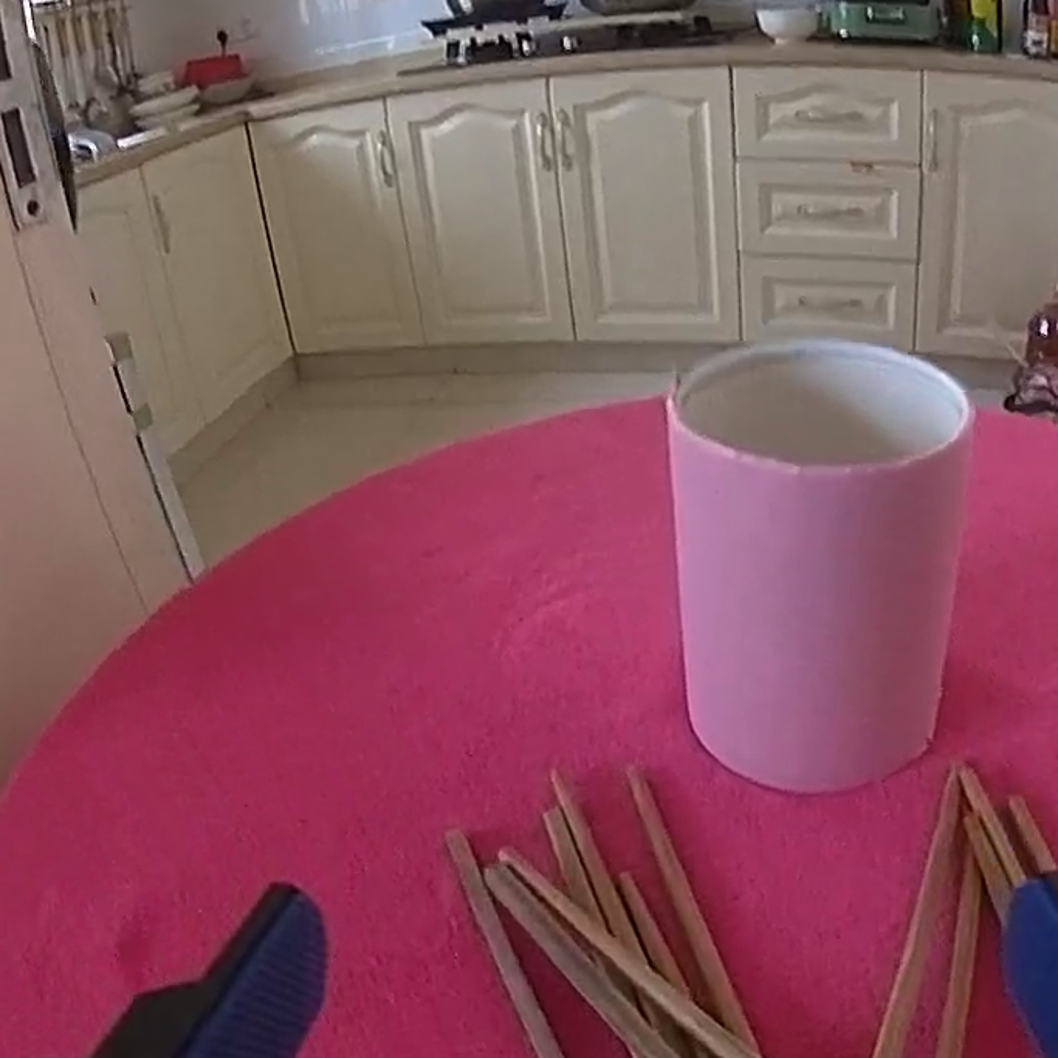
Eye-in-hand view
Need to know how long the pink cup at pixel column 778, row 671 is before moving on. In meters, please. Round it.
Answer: Approximately 0.13 m.
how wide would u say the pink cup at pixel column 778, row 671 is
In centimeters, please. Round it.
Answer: roughly 7 cm
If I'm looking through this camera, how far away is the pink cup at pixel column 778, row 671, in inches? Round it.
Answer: I'd say 10 in.
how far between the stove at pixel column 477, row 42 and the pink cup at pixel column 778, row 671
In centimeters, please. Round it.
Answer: Roughly 232 cm.
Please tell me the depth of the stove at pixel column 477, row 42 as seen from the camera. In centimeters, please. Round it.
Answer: Looks like 199 cm.
